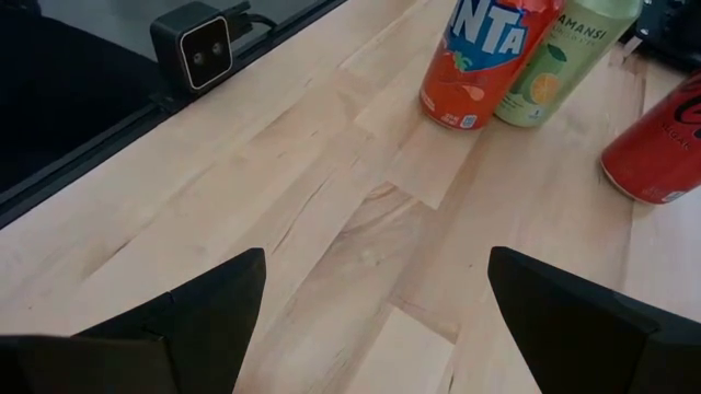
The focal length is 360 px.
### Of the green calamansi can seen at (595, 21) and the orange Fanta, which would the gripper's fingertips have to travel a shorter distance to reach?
the orange Fanta

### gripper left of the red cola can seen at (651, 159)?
yes

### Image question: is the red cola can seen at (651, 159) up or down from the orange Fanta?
down

